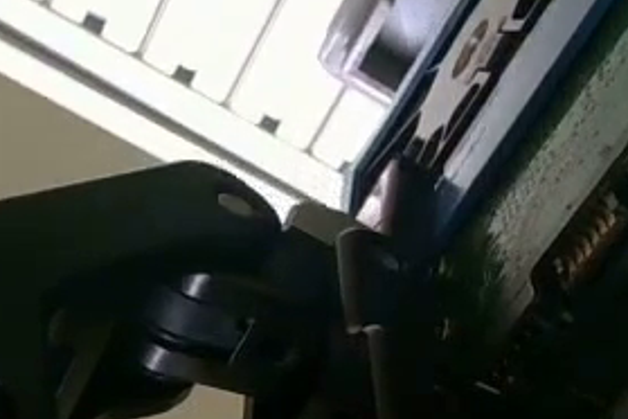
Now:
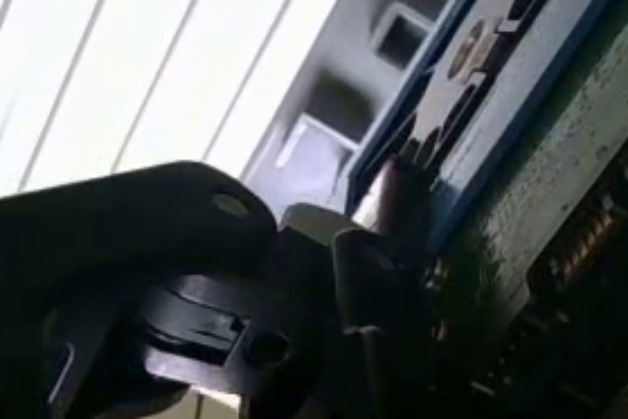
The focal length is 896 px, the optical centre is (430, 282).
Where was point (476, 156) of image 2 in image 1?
moved
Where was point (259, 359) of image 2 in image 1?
on the gripper
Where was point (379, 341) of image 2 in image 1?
on the gripper
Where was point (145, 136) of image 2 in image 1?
out of view
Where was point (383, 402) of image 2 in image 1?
on the gripper
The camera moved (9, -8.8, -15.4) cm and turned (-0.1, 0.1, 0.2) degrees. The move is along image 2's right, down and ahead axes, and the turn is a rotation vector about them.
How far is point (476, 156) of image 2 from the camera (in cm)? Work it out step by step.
Match in image 1: it moved, so can't triangulate
Estimated depth ≈ 13.5 cm
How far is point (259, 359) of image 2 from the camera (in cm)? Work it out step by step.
Match in image 1: it moves with the camera, so can't triangulate
Estimated depth ≈ 11.2 cm
